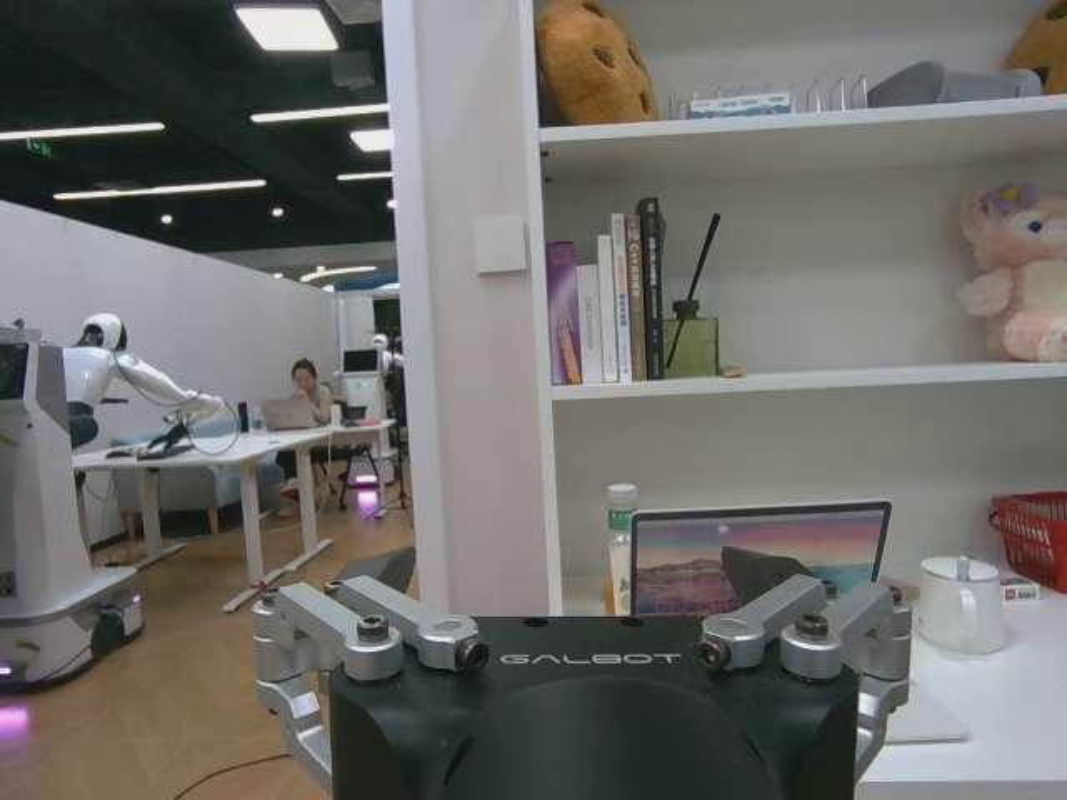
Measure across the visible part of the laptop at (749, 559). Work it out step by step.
True size ≈ 29.3 cm
Edges: (632, 565), (880, 553)
Size in the image = sqrt((880 - 632)^2 + (565 - 553)^2) = 248 px
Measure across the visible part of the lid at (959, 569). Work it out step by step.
True size ≈ 8.5 cm
Edges: (924, 569), (996, 569)
Size in the image = 996 - 924 = 72 px
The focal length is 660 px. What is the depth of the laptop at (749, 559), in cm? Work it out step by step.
Depth = focal length * true size / size in the image = 660 * 29.3 / 248 = 78.0 cm
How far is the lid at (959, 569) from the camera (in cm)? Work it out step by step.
Depth = focal length * true size / size in the image = 660 * 8.5 / 72 = 77.9 cm
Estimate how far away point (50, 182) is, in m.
5.458
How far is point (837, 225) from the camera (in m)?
1.092
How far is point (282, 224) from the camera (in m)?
5.954
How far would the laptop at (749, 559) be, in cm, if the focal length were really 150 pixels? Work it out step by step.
Depth = focal length * true size / size in the image = 150 * 29.3 / 248 = 17.7 cm
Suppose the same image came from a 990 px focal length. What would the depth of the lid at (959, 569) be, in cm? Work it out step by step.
Depth = focal length * true size / size in the image = 990 * 8.5 / 72 = 116.9 cm
